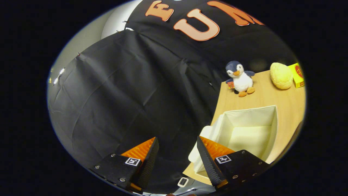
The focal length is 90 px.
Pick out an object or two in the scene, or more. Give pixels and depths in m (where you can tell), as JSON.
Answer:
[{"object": "white fabric storage box", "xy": [272, 128]}, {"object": "small yellow box", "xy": [298, 74]}, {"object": "cloth wall", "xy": [122, 90], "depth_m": 0.560}, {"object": "plush penguin", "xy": [240, 79], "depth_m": 0.387}, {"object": "wooden table", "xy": [288, 101]}]

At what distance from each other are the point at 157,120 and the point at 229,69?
2.057 ft

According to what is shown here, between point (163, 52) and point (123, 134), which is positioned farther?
point (163, 52)

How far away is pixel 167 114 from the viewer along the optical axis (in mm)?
721

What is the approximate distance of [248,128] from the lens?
283 mm

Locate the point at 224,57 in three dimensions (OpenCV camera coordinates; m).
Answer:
(0.381, -0.404, 0.554)

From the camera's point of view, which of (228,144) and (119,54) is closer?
(228,144)

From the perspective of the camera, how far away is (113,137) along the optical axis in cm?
46.0

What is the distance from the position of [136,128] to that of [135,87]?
0.342 meters

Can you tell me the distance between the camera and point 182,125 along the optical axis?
787 millimetres

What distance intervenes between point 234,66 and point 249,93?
19.7cm

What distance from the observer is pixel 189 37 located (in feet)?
1.765

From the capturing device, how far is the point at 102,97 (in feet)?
1.546

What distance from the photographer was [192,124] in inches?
33.75

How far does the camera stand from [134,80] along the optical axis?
620 mm

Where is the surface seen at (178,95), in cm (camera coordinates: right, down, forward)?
(1.3, -6.2, 81.6)

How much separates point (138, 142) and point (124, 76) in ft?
1.886
